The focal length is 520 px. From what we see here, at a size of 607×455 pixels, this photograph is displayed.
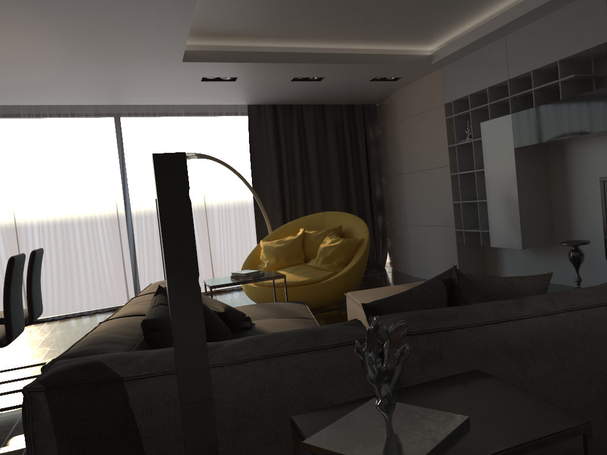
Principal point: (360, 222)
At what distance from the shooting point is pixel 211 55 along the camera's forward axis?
4.81 m

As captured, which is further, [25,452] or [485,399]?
[25,452]

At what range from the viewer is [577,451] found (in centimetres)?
181

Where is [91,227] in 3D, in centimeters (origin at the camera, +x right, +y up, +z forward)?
(-335, -6, 648)

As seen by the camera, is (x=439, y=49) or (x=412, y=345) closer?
(x=412, y=345)

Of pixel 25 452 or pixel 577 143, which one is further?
pixel 577 143

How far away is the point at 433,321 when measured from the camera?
1.78 metres

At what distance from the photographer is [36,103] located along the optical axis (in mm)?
5775

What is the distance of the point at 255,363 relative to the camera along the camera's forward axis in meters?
1.61

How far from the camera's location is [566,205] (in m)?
4.87

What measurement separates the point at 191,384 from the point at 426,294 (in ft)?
3.60

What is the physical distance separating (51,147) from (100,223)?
1052mm

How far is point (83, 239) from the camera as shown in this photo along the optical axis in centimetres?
642

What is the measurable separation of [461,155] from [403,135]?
50.2 inches

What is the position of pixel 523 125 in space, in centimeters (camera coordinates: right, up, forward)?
(148, 88, 474)

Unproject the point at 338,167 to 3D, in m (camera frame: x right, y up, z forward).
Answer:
(-0.33, 0.80, 7.64)

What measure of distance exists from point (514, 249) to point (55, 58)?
4683mm

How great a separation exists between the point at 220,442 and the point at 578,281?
12.1 feet

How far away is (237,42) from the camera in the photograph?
4909mm

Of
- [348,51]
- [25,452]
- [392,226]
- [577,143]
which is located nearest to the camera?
[25,452]

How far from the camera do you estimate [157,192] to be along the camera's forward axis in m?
1.18

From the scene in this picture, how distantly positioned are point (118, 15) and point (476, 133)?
350 cm

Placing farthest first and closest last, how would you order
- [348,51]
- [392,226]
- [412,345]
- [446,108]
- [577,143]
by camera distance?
1. [392,226]
2. [446,108]
3. [348,51]
4. [577,143]
5. [412,345]
